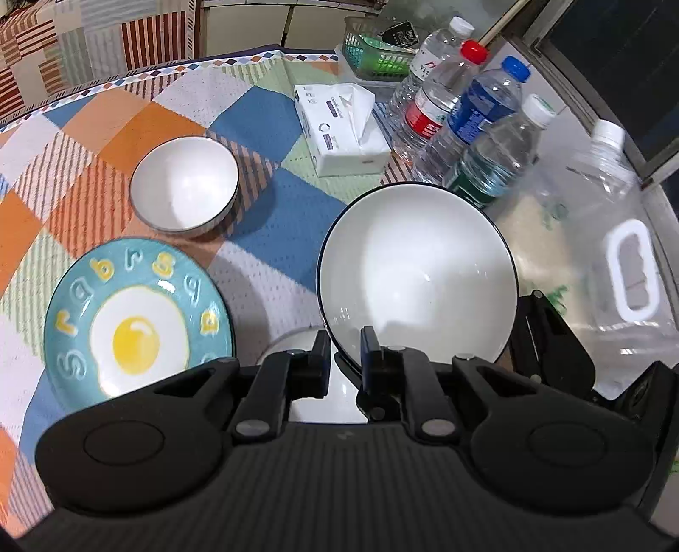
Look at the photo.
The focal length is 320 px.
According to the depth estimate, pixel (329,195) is 38.4 cm from the camera.
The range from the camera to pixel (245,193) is 35.4 cm.
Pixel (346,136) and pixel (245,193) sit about 13.8 cm from each other.
